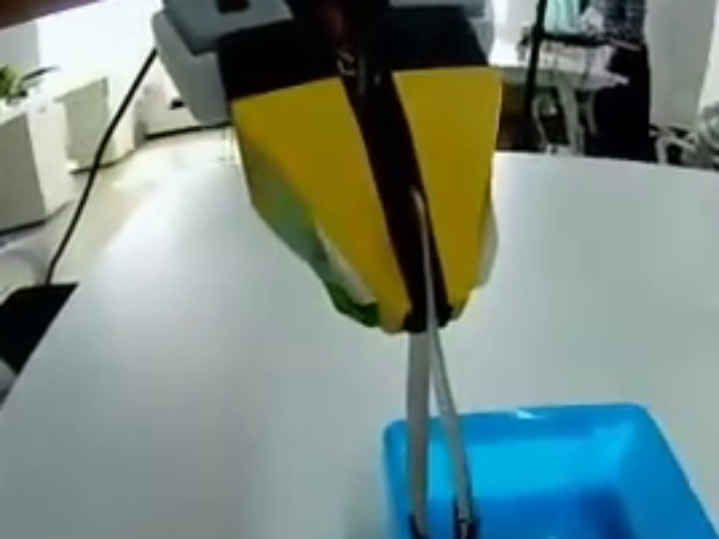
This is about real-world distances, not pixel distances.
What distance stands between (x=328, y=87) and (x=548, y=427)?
190mm

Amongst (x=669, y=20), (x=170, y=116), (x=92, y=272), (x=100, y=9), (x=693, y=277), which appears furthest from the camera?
(x=170, y=116)

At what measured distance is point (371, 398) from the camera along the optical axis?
329mm

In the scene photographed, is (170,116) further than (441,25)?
Yes

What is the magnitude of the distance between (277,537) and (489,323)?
221 mm

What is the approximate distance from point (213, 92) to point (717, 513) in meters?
0.287

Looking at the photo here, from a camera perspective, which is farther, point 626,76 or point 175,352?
point 626,76

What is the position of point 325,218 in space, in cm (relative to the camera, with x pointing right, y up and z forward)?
(-0.5, 0.8, 9.1)

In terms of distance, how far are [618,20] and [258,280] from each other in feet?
6.762

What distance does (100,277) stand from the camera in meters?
0.518

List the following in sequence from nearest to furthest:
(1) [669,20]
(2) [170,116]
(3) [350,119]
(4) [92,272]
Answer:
(3) [350,119], (4) [92,272], (1) [669,20], (2) [170,116]

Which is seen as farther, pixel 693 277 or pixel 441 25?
pixel 693 277

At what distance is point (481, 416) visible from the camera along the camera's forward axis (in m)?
0.231

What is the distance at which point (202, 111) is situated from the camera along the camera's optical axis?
114mm

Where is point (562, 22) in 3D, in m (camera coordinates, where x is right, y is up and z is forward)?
(0.617, 0.873, 1.718)

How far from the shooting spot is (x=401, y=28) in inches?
4.39

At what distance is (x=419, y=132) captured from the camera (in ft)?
0.324

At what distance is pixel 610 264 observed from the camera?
48.1 centimetres

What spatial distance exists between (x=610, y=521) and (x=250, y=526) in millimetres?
173

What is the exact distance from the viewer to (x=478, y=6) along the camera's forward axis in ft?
0.389

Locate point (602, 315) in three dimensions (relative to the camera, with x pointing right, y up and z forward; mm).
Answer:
(182, -30, 401)

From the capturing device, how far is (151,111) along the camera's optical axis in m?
4.322

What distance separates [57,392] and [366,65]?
34.5 centimetres
